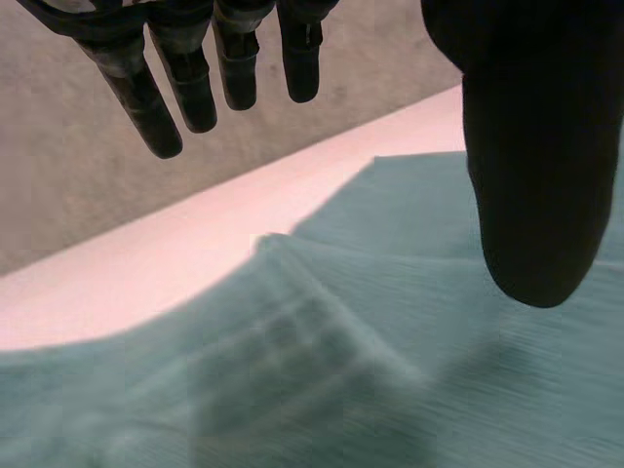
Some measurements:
[request] How far from the camera would you say the spot at 160,172 is (mm)?
[reply] about 648 mm
[request] distance the spot at 127,241 and the spot at 380,60
(in mm)
[reply] about 571 mm
[request] Are the camera and the spot at 361,65 separated by more than 400 mm?
[reply] yes
[request] Verify: the spot at 1,204 has smaller depth from the camera than the spot at 380,60.
[reply] yes
[request] What distance is the spot at 127,241 from the camera at (mm)?
[reply] about 594 mm
